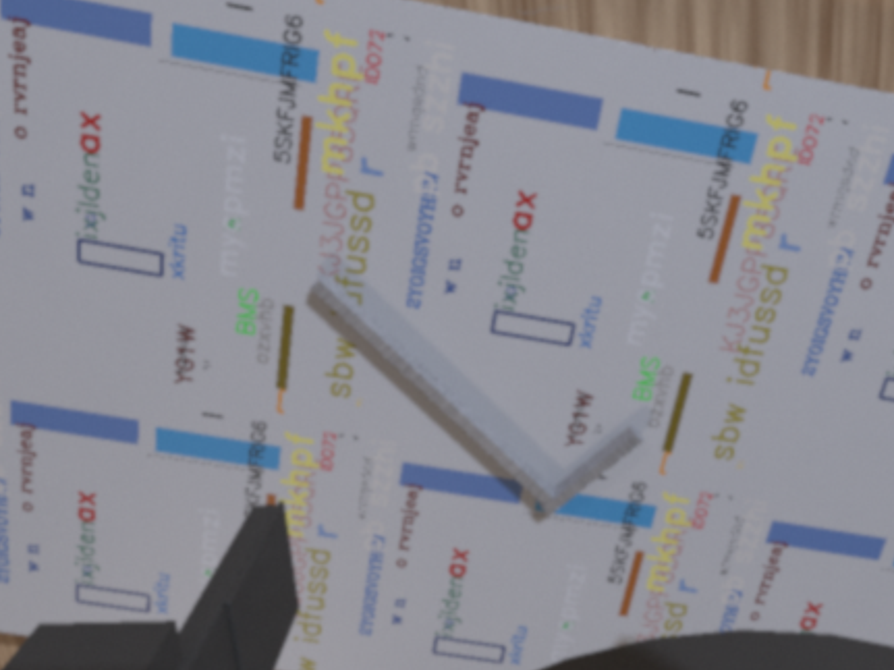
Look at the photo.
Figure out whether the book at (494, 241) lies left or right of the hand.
left
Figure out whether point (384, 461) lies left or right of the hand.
left
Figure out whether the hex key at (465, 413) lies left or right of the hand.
left
